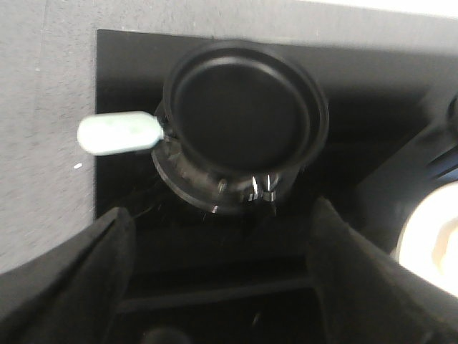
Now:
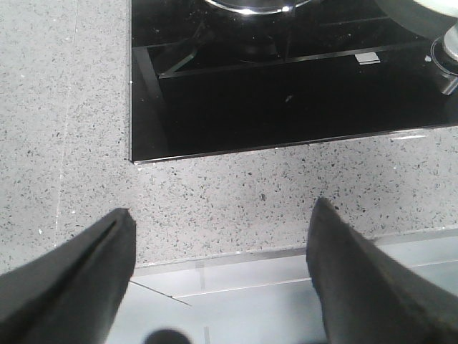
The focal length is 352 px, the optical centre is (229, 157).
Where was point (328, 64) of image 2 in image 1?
[290, 281]
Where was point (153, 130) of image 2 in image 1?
out of view
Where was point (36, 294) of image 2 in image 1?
on the gripper
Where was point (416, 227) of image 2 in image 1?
out of view
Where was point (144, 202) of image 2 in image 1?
out of view
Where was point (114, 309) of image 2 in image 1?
on the gripper
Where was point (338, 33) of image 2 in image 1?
[299, 243]
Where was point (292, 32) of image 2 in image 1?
[258, 239]
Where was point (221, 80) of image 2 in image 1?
[189, 297]
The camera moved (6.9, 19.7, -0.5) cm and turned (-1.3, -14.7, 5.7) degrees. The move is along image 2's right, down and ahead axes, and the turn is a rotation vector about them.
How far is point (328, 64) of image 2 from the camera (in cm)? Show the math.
Match in image 1: (290, 281)
Lens distortion: small
Corrected for the turn = (290, 281) rotated by (1.3, 14.7, -5.7) degrees = (402, 271)
Disparity in y = 271 − 64 = 207 px
Pixels from centre = 271 − 157 = 114 px
Depth = (focal length × move down − pixels from centre × move ahead) ÷ disparity = (352 × 19.7 − 114 × (-0.5)) ÷ 207 = (6934.4 − (-57)) ÷ 207 = 6991.4 ÷ 207 = 33.8 cm
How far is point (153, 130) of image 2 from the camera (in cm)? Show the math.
Match in image 1: out of view, so can't triangulate
Depth ≈ 31.9 cm
